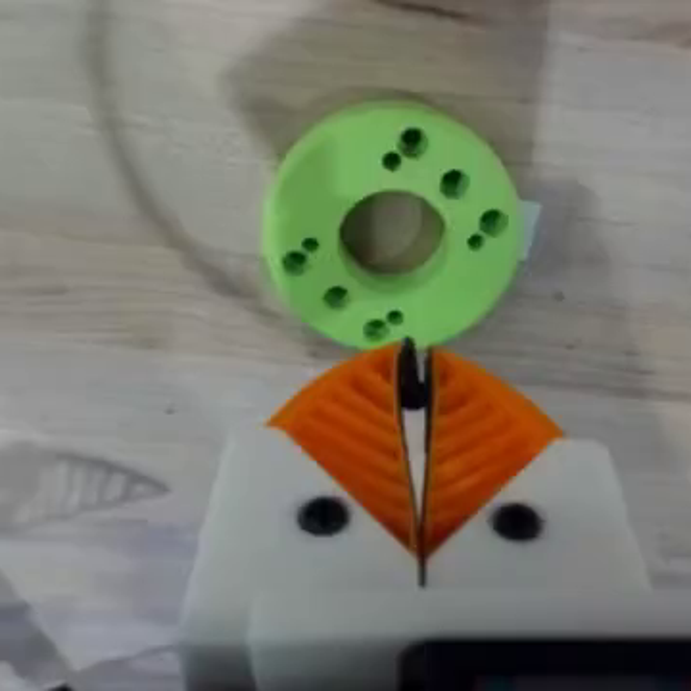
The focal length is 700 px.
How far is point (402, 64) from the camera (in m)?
0.233
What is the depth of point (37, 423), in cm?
29.4
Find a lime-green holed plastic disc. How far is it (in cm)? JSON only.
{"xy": [386, 146], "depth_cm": 22.6}
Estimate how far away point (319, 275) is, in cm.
24.7
